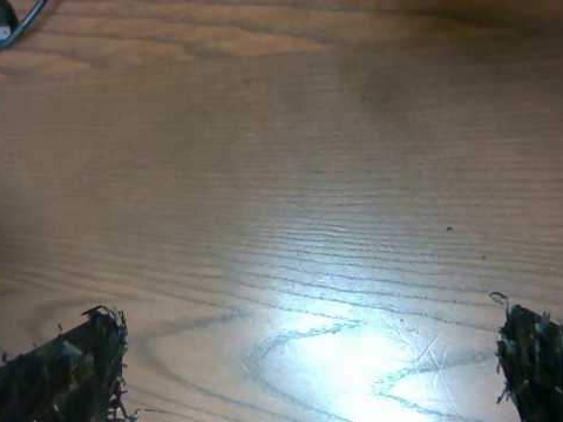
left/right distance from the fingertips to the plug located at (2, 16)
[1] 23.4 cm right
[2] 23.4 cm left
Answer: 2
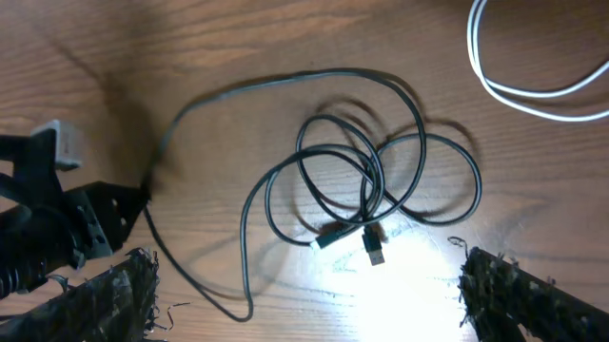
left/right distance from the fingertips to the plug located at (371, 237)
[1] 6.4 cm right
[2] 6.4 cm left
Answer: 1
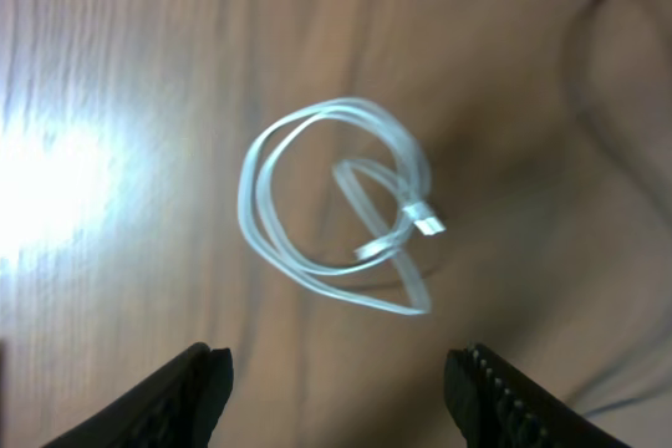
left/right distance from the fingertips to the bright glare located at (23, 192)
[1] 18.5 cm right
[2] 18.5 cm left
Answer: 2
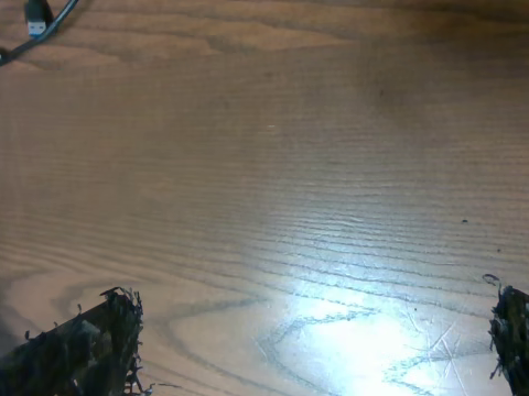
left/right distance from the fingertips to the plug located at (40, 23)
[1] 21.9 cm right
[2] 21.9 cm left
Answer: 2
